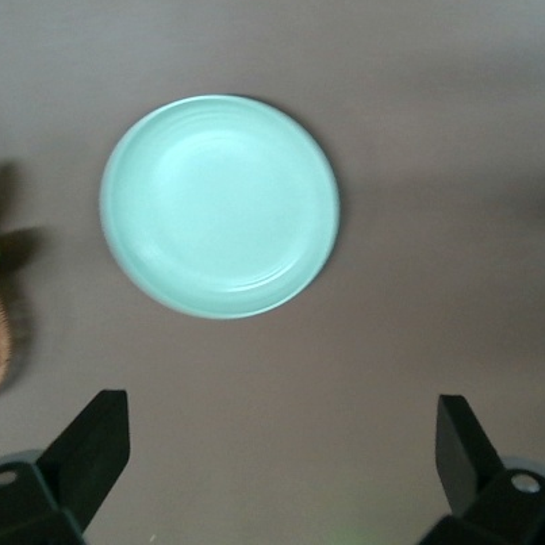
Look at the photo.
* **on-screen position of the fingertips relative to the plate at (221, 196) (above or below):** below
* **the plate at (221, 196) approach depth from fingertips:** 310 millimeters
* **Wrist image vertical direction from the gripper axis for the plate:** up
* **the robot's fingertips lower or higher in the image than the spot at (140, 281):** lower
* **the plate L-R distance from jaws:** left: 75 millimeters
